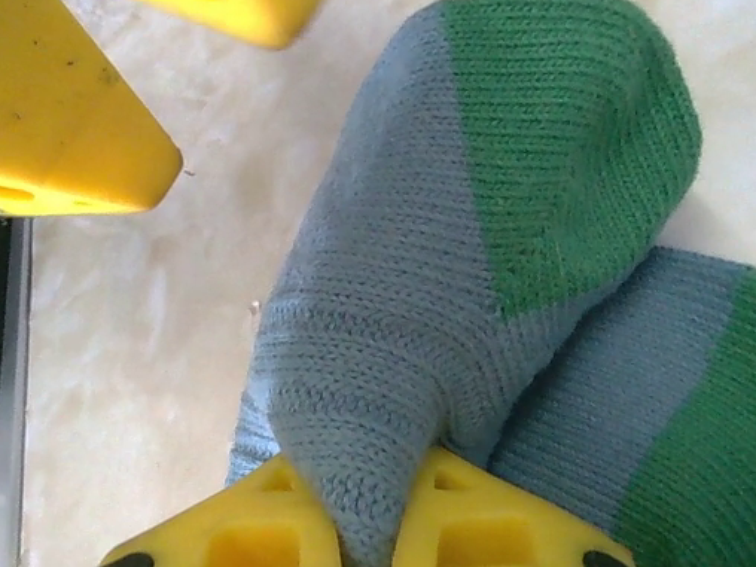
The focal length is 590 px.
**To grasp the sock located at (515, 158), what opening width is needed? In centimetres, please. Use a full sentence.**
The physical width of the sock located at (515, 158) comes out to 4.6 cm.

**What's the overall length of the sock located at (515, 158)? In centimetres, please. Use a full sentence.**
Along its longest axis, the sock located at (515, 158) measures 8.0 cm.

